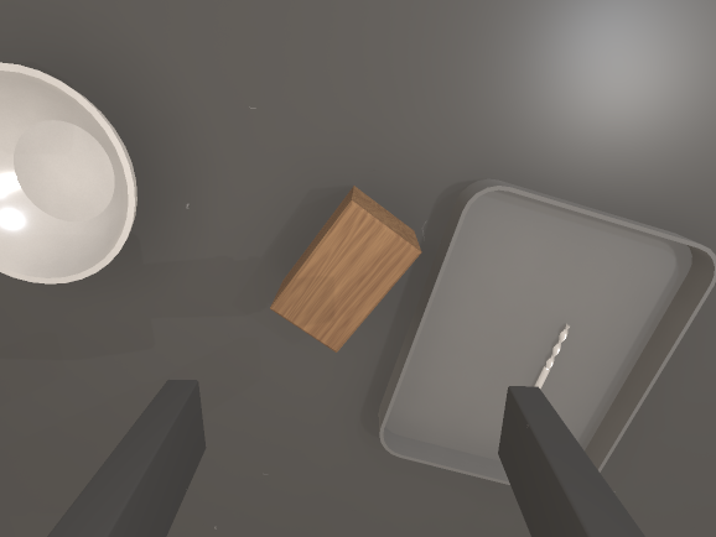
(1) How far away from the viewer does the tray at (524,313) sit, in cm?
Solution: 25.5 centimeters.
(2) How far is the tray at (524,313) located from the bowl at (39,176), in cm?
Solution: Roughly 26.3 centimeters.
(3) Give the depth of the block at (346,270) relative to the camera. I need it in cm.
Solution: It's about 21.0 centimeters away.
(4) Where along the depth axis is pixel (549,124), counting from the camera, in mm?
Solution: Maybe 224 millimeters.
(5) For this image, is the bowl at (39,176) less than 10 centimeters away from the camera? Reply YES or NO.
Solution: NO.
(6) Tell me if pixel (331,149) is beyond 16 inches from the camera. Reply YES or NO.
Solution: NO.
